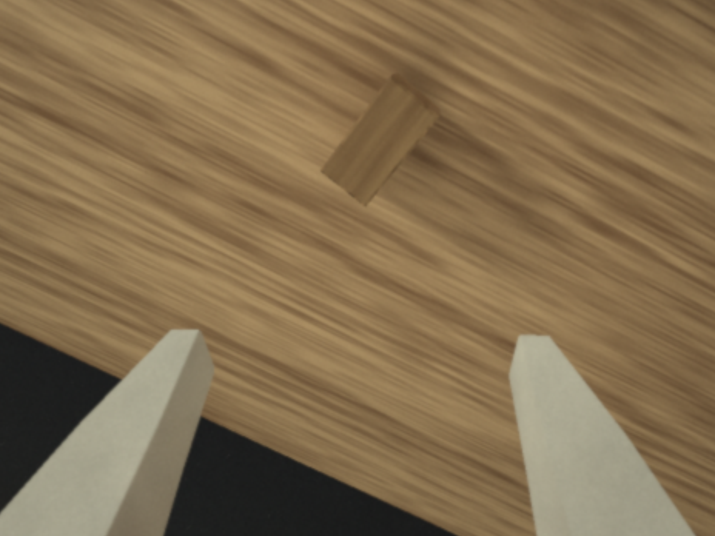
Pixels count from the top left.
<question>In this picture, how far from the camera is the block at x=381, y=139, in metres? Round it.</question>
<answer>The camera is 0.22 m from the block at x=381, y=139.</answer>
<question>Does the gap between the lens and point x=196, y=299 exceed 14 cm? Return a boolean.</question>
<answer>True</answer>
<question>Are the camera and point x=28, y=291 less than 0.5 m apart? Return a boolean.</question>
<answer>True</answer>
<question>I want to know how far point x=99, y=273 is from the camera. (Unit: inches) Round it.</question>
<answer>I'd estimate 13 in.</answer>
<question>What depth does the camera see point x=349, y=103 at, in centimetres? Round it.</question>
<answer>About 26 cm from the camera.</answer>
